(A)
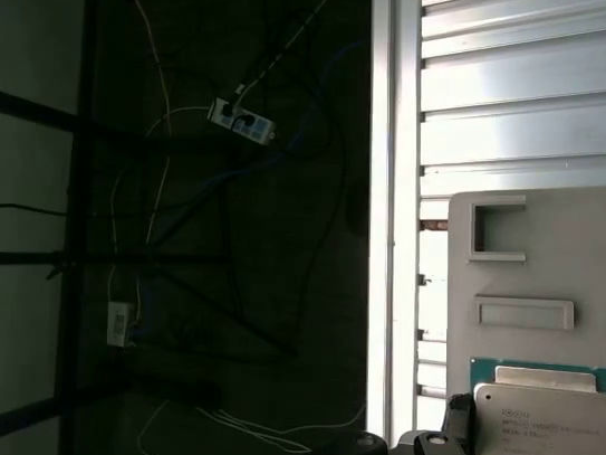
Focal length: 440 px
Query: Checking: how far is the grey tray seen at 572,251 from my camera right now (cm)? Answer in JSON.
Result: {"estimate_cm": 24.2}
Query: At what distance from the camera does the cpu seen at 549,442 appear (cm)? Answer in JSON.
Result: {"estimate_cm": 12.6}
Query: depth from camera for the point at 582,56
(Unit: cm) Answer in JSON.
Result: {"estimate_cm": 25.6}
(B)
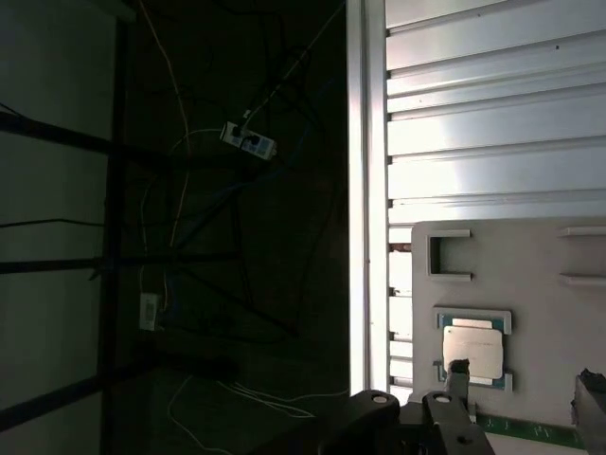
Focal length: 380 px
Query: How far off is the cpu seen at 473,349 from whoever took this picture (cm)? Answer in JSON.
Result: {"estimate_cm": 25.4}
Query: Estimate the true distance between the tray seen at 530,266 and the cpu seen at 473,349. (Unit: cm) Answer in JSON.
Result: {"estimate_cm": 6.9}
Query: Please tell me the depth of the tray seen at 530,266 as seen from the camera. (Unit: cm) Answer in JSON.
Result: {"estimate_cm": 25.2}
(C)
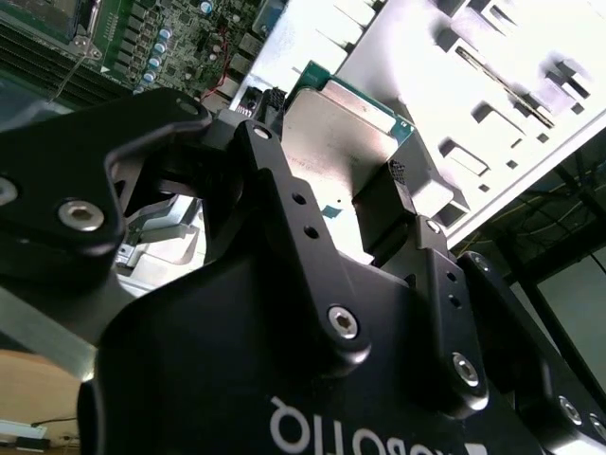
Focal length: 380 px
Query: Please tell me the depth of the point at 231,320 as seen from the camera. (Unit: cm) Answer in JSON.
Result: {"estimate_cm": 6.8}
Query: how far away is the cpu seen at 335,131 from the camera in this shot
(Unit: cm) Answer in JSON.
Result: {"estimate_cm": 14.9}
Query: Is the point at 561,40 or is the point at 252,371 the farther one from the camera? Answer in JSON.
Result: {"estimate": "point at 561,40"}
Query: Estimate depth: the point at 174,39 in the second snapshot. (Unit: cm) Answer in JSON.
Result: {"estimate_cm": 137.7}
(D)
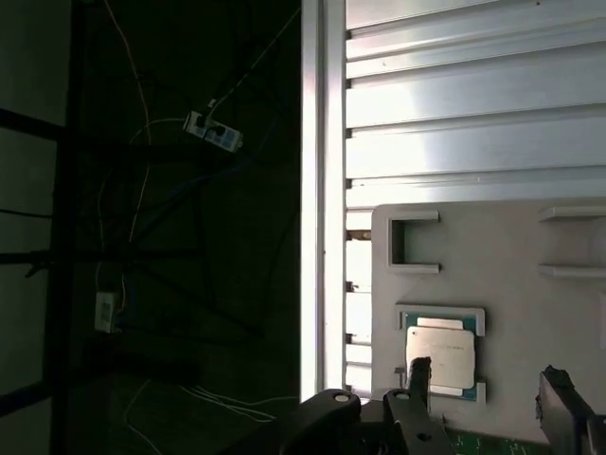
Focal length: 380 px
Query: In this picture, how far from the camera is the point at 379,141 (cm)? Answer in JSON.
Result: {"estimate_cm": 24.7}
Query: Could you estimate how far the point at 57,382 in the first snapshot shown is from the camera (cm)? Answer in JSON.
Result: {"estimate_cm": 135.8}
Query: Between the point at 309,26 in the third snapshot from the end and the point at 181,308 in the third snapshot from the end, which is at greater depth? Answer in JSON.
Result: {"estimate": "point at 181,308 in the third snapshot from the end"}
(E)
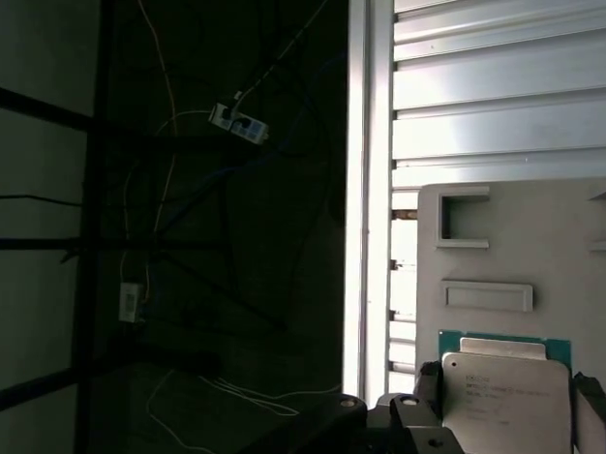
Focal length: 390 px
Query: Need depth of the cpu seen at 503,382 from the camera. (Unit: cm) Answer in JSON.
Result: {"estimate_cm": 14.7}
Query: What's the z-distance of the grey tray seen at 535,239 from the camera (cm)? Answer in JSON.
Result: {"estimate_cm": 22.6}
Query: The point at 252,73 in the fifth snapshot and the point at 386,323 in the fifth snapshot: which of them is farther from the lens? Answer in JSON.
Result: {"estimate": "point at 252,73 in the fifth snapshot"}
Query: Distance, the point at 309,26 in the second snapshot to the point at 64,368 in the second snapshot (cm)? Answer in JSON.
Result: {"estimate_cm": 141.3}
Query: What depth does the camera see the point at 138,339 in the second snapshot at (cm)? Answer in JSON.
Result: {"estimate_cm": 142.9}
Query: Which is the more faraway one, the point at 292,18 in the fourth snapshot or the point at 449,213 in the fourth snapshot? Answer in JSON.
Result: {"estimate": "point at 292,18 in the fourth snapshot"}
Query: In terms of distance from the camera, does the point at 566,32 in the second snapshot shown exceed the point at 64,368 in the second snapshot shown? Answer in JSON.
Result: {"estimate": false}
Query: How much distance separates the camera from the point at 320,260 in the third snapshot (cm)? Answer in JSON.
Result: {"estimate_cm": 7.9}
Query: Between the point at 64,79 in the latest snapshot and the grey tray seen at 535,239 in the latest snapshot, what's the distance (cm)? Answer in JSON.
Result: {"estimate_cm": 150.7}
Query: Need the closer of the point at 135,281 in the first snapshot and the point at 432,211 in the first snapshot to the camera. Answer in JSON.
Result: {"estimate": "point at 432,211 in the first snapshot"}
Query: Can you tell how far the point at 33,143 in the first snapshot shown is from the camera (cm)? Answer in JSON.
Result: {"estimate_cm": 126.4}
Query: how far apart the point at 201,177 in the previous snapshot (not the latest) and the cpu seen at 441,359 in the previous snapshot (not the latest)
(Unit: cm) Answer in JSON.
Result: {"estimate_cm": 108.6}
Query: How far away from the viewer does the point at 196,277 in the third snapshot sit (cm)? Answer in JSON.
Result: {"estimate_cm": 7.2}
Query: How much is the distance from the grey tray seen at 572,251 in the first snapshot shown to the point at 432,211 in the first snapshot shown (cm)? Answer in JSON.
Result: {"estimate_cm": 8.0}
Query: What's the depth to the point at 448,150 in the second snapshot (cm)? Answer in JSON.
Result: {"estimate_cm": 28.0}
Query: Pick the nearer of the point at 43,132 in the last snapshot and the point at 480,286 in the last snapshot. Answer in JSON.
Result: {"estimate": "point at 480,286 in the last snapshot"}
